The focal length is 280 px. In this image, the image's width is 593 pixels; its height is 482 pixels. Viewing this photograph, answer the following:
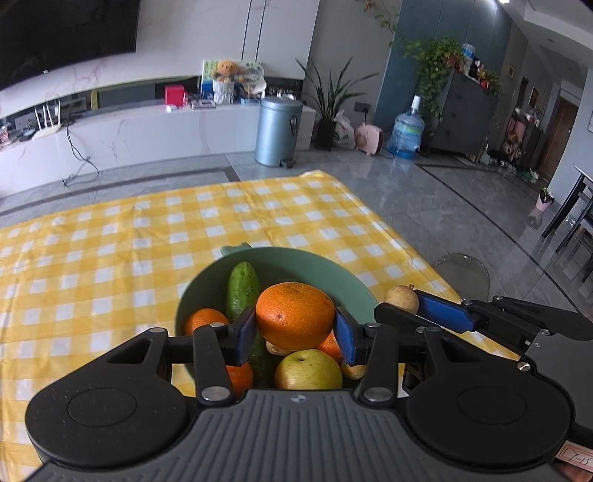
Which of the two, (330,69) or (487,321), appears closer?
(487,321)

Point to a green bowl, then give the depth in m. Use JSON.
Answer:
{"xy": [319, 267], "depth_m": 0.316}

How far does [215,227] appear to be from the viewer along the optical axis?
0.450 meters

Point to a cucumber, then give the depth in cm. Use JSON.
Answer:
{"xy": [243, 291], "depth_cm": 26.9}

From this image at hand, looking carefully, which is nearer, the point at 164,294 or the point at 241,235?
the point at 164,294

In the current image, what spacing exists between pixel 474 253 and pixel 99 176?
2.178 m

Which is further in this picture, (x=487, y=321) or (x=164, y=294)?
(x=164, y=294)

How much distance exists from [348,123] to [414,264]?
1.900m

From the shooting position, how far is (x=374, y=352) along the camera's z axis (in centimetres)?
8.1

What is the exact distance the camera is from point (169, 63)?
4.334 feet

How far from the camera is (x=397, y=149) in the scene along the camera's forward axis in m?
2.266

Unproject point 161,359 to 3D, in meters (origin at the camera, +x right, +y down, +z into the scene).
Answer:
(-0.044, 0.036, 0.076)

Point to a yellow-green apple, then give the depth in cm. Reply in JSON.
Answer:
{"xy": [308, 371], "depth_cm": 21.8}

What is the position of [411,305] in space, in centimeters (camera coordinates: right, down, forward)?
(7.7, 3.9, 17.4)

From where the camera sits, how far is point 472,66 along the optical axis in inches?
83.67

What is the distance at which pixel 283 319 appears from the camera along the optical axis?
133mm

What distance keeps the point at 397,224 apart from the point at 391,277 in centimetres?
102.5

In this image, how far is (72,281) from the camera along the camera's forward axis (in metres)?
0.303

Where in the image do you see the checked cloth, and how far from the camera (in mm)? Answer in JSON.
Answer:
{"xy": [148, 237], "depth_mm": 403}

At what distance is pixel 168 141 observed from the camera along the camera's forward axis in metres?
1.449

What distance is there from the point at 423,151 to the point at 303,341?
9.182 feet
